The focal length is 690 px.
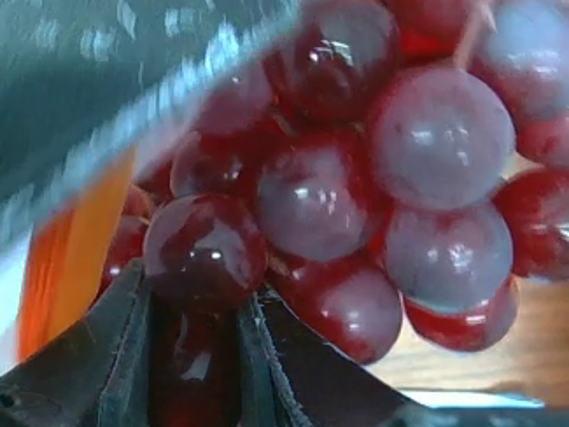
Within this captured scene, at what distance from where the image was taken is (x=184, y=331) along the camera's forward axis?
0.110m

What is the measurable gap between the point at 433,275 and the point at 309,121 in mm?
32

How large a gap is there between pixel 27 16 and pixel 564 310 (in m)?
0.345

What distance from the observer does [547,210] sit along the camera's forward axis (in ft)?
0.399

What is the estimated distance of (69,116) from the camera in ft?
0.237

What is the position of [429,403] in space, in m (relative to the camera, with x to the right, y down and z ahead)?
(0.015, 0.020, 0.077)

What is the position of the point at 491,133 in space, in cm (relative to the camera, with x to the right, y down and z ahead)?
(3.1, -1.2, 10.8)

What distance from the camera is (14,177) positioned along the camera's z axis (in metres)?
0.069

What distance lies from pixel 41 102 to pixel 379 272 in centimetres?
6.7

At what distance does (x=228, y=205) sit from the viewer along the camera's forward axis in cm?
11.2

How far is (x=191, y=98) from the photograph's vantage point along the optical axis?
0.080 m

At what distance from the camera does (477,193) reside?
0.111 meters

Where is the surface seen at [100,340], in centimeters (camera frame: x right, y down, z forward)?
(-2.6, 1.8, 9.7)

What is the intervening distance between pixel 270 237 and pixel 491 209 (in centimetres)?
3.7

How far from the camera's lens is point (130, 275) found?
0.396 ft

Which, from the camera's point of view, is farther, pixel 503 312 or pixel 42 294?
pixel 503 312

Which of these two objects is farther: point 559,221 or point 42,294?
point 559,221

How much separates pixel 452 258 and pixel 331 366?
0.034 meters

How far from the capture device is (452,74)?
0.361 ft

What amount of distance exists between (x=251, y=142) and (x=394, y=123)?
0.97 inches
